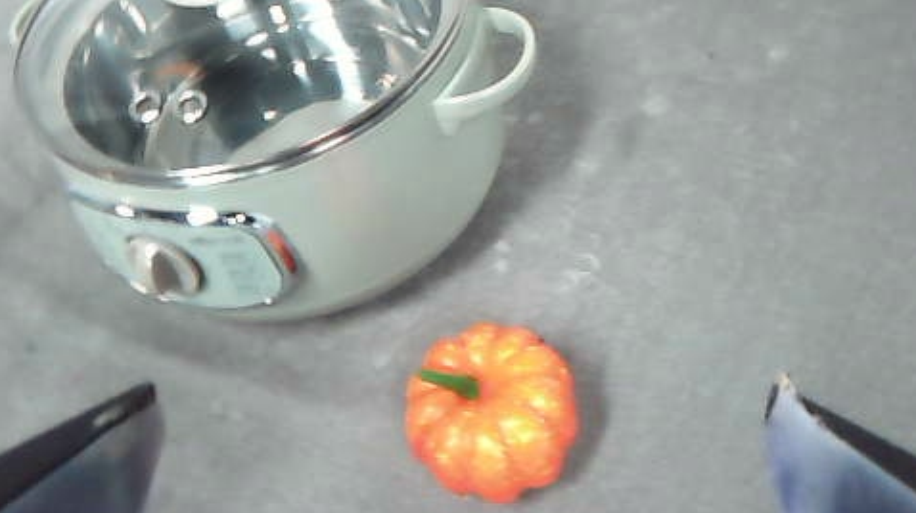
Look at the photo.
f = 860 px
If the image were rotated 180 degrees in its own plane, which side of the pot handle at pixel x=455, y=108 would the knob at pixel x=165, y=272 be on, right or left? Right
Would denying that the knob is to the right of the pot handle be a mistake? No
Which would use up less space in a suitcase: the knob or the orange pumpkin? The knob
